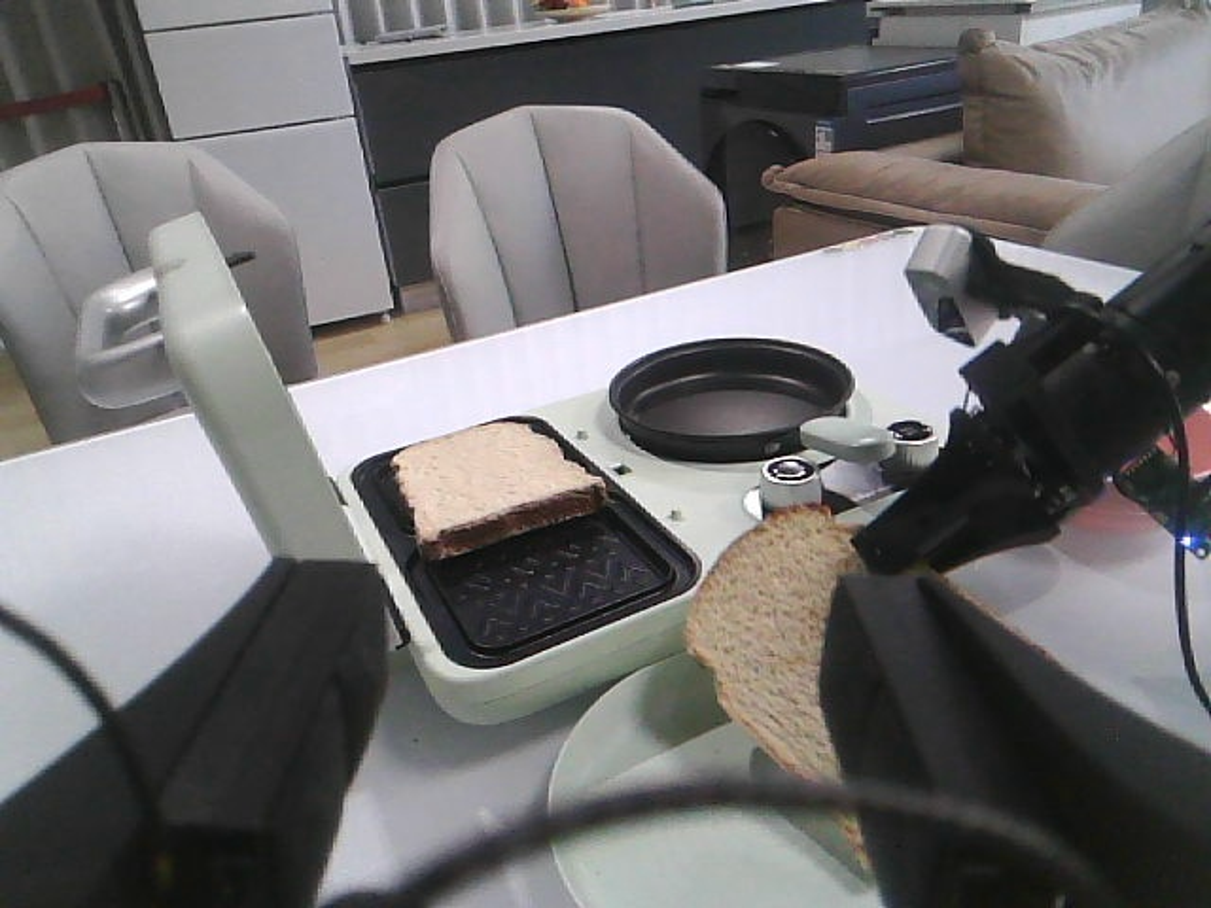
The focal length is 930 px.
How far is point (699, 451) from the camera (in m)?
0.567
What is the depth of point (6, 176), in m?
1.510
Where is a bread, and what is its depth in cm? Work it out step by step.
Position in the image: (489, 483)
Edges: (408, 508), (564, 459)
Size in the image = sqrt((564 - 408)^2 + (508 - 459)^2) = 164 px
Physical size: about 9.5 cm
Depth = focal length * physical size / size in the image = 930 * 9.5 / 164 = 53.9 cm
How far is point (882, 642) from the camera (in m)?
0.096
